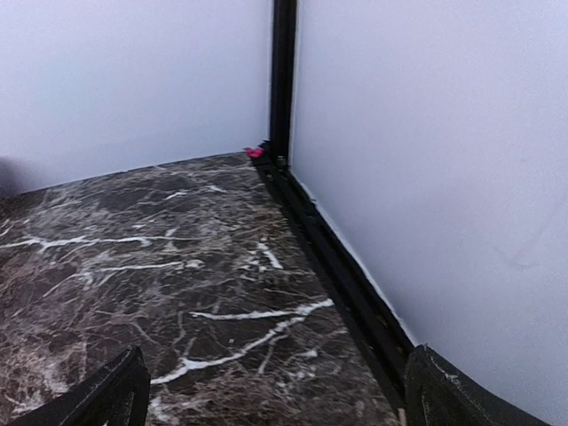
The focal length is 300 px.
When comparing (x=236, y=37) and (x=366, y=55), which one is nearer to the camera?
(x=366, y=55)

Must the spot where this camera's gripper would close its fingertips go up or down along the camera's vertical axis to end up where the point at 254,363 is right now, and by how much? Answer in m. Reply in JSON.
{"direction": "down", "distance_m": 0.056}

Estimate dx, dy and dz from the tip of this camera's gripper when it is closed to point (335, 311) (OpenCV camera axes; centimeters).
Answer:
(4.9, 2.9, 14.6)

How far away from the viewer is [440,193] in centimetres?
21.3

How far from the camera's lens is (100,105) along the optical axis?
0.375 metres

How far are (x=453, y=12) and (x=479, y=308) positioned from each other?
21.4 cm

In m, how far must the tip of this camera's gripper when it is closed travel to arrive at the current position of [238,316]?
0.147

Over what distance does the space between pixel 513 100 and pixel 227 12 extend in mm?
380

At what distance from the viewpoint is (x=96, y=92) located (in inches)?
14.27

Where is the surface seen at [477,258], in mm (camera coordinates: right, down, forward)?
(146, 32, 184)

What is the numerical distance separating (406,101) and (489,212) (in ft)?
0.381

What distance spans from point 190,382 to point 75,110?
39.9cm

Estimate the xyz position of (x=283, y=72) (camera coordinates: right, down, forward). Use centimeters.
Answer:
(1.2, -21.2, 42.4)

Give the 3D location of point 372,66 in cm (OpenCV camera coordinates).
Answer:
(9.3, -14.1, 25.8)

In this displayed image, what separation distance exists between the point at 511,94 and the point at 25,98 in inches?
21.65

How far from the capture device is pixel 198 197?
36.4 cm

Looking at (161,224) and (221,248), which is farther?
(161,224)

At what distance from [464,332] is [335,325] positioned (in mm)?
107

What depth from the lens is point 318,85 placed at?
1.206 feet

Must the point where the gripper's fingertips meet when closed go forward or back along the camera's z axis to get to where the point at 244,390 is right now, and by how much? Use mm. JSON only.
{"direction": "forward", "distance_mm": 89}

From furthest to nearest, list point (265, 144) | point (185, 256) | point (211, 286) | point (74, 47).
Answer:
point (265, 144) > point (74, 47) > point (185, 256) > point (211, 286)

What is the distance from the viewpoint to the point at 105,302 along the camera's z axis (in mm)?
233

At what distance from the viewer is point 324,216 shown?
414mm

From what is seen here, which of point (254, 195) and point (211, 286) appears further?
point (254, 195)

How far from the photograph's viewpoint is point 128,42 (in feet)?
1.116

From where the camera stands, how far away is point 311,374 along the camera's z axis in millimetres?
195

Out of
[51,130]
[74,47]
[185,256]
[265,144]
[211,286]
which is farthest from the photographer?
[265,144]
